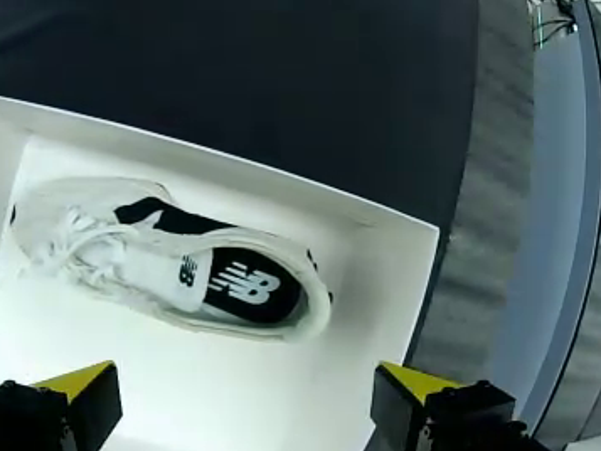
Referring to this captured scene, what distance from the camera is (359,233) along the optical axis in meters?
0.357

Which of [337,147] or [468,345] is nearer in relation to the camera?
[337,147]

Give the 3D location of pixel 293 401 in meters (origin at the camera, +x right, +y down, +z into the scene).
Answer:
(-0.002, 0.188, 0.350)

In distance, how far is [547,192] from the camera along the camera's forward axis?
43.9cm

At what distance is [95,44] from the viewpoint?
304mm

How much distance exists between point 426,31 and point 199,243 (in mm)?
381

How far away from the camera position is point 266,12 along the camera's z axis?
0.344 metres

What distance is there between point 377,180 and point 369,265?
0.327 ft

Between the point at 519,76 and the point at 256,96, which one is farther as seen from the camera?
the point at 519,76

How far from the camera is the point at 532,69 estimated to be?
0.434 m

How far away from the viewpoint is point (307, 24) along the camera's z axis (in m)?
0.354

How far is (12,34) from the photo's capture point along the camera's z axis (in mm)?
277

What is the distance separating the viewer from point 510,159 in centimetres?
41.7

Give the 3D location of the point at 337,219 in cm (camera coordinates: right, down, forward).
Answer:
(3.6, -0.6, 34.8)

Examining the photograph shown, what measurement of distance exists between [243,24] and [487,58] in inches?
13.12

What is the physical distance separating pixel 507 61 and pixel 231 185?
1.438 feet

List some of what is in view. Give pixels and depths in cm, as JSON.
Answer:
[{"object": "white sneaker", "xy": [184, 266], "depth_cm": 24.8}]

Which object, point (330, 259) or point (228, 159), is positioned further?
point (330, 259)
